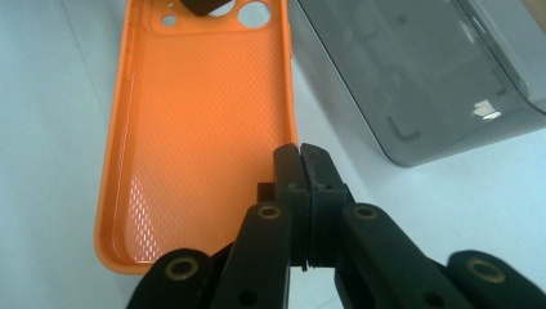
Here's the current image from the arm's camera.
Operator: i need the depth for point [50, 112]
Report lengths in inches.
Robot: 6.7 inches.
Operator: Judging from the image, how far is point [192, 92] from point [475, 209], in inches?
Robot: 8.6 inches.
Operator: What's the z-distance of point [475, 209] from the camera, in inches?
Robot: 8.3 inches.
